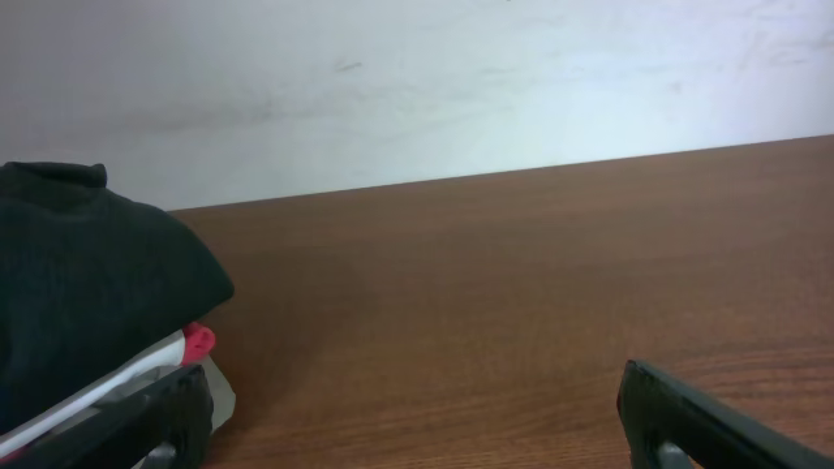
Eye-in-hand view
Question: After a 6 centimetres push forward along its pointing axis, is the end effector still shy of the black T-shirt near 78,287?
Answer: yes

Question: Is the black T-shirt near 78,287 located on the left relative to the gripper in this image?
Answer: yes

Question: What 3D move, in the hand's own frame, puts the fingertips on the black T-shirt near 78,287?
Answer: left 17.0 centimetres, then down 4.4 centimetres, then forward 10.6 centimetres

